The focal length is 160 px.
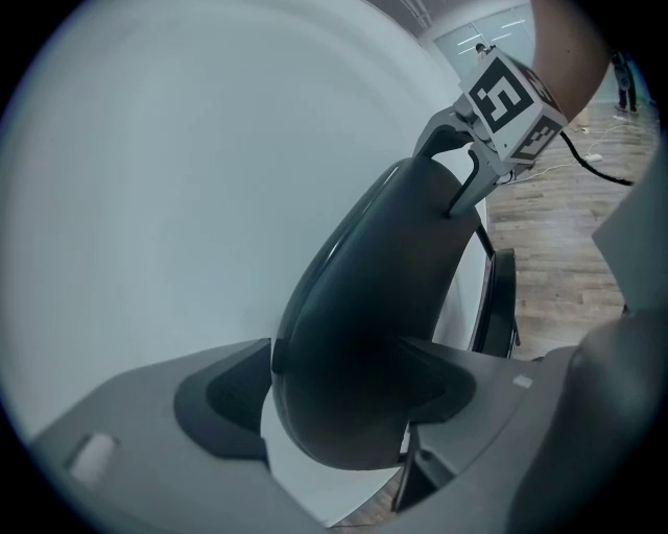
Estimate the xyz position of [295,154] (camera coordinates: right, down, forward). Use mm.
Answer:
(-39, -117, 149)

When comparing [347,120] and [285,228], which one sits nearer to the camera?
[285,228]

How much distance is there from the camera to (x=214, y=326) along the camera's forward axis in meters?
0.11

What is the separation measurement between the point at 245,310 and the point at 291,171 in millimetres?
142

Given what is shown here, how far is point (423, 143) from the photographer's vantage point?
0.567 feet

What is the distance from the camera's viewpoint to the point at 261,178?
0.14 meters

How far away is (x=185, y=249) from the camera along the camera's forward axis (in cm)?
10.7

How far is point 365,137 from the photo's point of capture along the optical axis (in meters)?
0.19

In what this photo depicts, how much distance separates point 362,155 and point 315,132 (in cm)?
6.7

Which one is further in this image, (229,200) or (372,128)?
(372,128)

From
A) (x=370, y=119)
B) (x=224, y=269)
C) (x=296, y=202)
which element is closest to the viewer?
(x=224, y=269)

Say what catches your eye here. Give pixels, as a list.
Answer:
- backrest [402,235]

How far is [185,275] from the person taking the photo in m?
0.11

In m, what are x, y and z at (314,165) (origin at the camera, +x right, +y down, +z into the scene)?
(-0.019, -0.107, 0.157)

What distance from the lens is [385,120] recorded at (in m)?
0.20

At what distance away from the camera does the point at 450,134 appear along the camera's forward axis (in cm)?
14.3

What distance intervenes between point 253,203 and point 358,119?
7.86 inches
